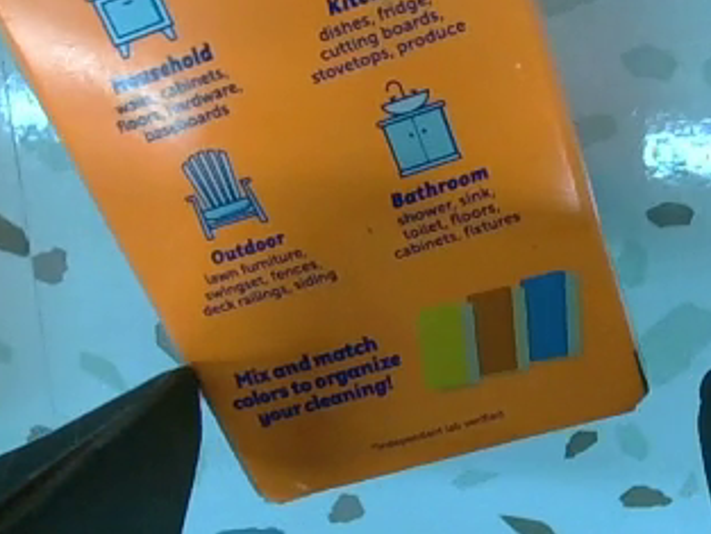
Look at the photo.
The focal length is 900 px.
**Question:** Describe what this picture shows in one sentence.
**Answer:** An orange package printed with cleaning uses and small blue pictures lies on a pale speckled surface, with dark gripper fingers at the sides of the view.

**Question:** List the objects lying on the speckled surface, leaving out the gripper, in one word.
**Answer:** Package

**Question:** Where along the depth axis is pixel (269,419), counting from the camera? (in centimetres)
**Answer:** I'd estimate 14.7 cm.

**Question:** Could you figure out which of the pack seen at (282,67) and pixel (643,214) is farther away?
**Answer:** Probably pixel (643,214).

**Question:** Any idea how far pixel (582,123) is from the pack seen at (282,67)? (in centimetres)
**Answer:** Estimated: 8.9 cm.

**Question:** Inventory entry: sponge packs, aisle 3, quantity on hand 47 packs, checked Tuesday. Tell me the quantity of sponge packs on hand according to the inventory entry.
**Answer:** There are 47 packs on hand.

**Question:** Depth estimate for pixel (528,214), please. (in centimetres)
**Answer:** It's roughly 12.7 cm from the lens.

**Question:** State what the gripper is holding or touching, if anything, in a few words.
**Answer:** Possibly touching the orange package's edge

